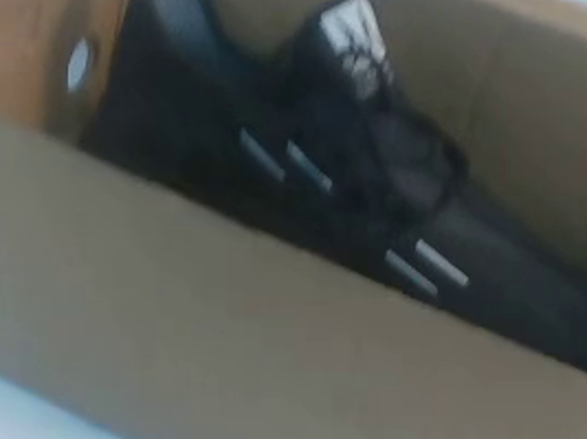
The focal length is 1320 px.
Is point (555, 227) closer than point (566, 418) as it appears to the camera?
No

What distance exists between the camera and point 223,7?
0.612 meters

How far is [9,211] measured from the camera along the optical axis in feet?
1.462

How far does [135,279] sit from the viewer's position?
0.436 metres

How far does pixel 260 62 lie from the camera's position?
1.833 ft

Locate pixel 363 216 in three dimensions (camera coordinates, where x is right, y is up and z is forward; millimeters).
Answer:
(28, 1, 525)

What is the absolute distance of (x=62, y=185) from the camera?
425mm

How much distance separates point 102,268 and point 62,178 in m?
0.037

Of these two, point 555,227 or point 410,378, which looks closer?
point 410,378

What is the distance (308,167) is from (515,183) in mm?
111

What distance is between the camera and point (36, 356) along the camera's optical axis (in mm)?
480

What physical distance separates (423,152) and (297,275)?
0.500 ft

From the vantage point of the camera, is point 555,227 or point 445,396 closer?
point 445,396

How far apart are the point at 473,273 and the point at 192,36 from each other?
152mm

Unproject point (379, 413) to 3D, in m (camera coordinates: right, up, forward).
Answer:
(0.027, -0.061, 0.418)

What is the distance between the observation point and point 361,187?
1.721 feet

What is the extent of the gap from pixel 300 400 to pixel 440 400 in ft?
0.173

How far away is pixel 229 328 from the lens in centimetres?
42.9

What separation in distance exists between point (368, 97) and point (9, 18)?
14.5cm

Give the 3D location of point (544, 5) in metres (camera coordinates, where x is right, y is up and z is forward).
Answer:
(0.104, 0.089, 0.561)

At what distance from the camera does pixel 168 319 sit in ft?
1.447
